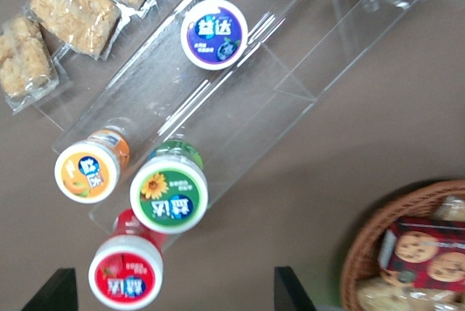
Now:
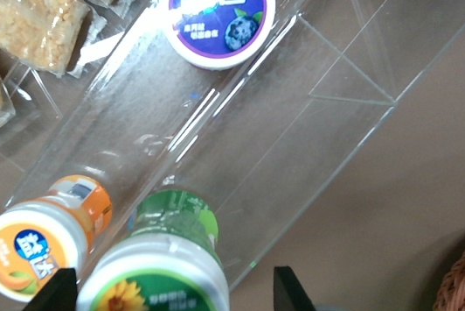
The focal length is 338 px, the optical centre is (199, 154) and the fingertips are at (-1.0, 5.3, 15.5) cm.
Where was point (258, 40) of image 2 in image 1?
[236, 56]
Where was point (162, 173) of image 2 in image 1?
[172, 129]
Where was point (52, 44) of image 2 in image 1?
[93, 35]
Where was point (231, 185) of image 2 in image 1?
[212, 141]
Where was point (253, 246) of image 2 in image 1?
[224, 180]
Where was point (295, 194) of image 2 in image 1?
[252, 150]
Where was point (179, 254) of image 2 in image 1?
[186, 163]
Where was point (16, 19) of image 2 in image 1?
[65, 13]
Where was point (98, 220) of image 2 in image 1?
[122, 160]
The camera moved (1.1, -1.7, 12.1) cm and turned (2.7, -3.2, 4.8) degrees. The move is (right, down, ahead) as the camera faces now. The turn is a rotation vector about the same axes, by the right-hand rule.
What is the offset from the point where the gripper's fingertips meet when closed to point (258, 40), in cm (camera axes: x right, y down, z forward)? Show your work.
Same point in image 1: (236, 56)
Lens distortion: small
With the camera's turn undone = (236, 56) rotated by (-2.7, 3.2, -4.8) degrees = (247, 69)
Parallax in y = 69 − 40 = 29 px
Pixels from centre = 69 − 154 = -85 px
Depth = (focal length × move down − pixels from centre × move ahead) / parallax = (338 × (-1.7) − (-85) × 12.1) / 29 = (-574.6 − (-1028.5)) / 29 = 453.9 / 29 = 15.7 cm
Right of the camera = (x − centre x) × depth / focal length = (258 − 199) × 15.7 / 338 = 2.7 cm
Down from the camera = (y − centre y) × depth / focal length = (40 − 154) × 15.7 / 338 = -5.3 cm
Offset = (right, down, depth) − fingertips = (2.7, -5.3, 15.7) − (-1.0, 5.3, 15.5) = (3.7, -10.6, 0.2) cm
Is that point where the fingertips would close? no
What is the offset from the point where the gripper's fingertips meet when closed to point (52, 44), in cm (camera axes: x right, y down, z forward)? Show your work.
Same point in image 1: (93, 35)
Lens distortion: small
With the camera's turn undone = (93, 35) rotated by (-2.7, 3.2, -4.8) degrees = (106, 63)
Parallax in x = 106 − 52 = 54 px
Pixels from centre = 106 − 199 = -93 px
Depth = (focal length × move right − pixels from centre × move ahead) / parallax = (338 × 1.1 − (-93) × 12.1) / 54 = (371.8 − (-1125.3)) / 54 = 1497.1 / 54 = 27.7 cm
Right of the camera ≈ -12.3 cm
Down from the camera ≈ -9.2 cm
Offset = (right, down, depth) − fingertips = (-12.3, -9.2, 27.7) − (-1.0, 5.3, 15.5) = (-11.3, -14.5, 12.2) cm
Is that point where the fingertips would close? no
